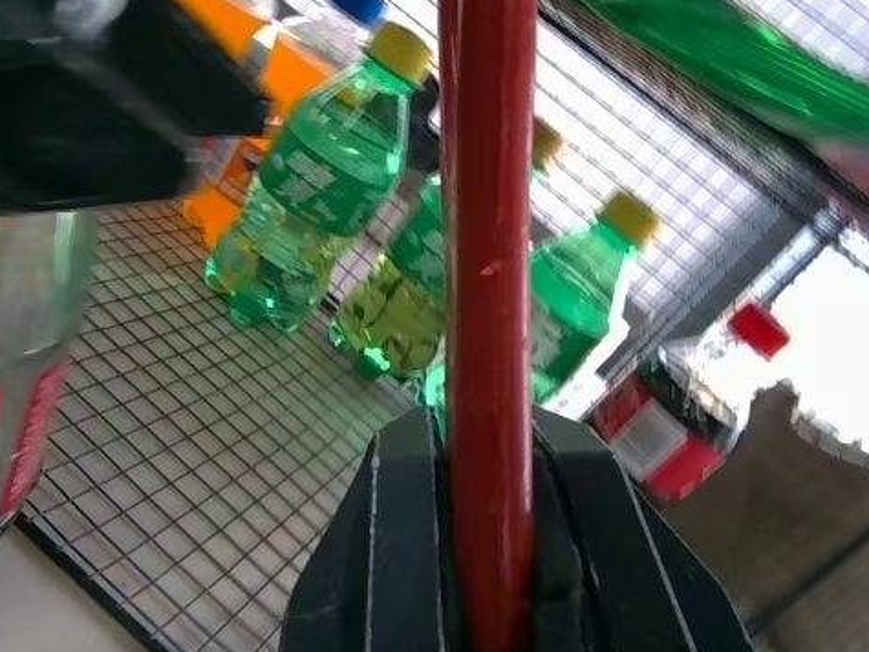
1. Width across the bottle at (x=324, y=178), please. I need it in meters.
0.055 meters
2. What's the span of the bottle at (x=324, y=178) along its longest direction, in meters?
0.160 meters
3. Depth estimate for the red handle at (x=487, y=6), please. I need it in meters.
0.061 meters
